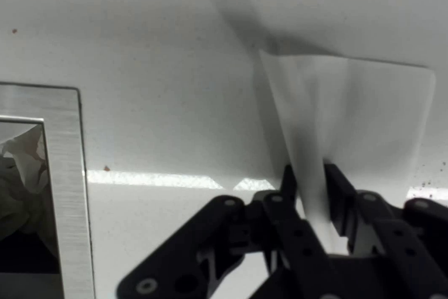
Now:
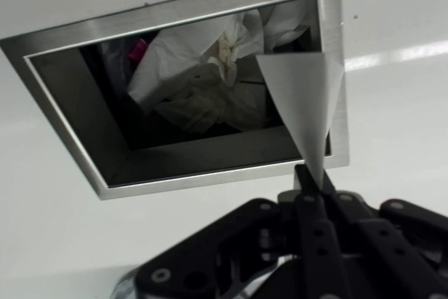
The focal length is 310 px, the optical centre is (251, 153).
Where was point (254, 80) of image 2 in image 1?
hidden
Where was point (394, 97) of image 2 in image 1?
hidden
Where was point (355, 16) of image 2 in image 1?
[104, 169]
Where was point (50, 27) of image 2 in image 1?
out of view
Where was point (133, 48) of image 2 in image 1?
out of view
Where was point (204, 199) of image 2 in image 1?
out of view
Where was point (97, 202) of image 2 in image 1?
out of view
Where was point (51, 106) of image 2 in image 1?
out of view
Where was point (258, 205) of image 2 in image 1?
on the gripper
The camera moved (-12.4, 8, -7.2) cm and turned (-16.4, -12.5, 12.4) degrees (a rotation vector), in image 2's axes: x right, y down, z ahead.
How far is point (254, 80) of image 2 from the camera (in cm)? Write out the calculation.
Same point in image 1: hidden, so can't triangulate
Estimated depth ~ 48.7 cm
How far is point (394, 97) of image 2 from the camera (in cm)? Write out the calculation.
Same point in image 1: hidden, so can't triangulate
Estimated depth ~ 28.5 cm
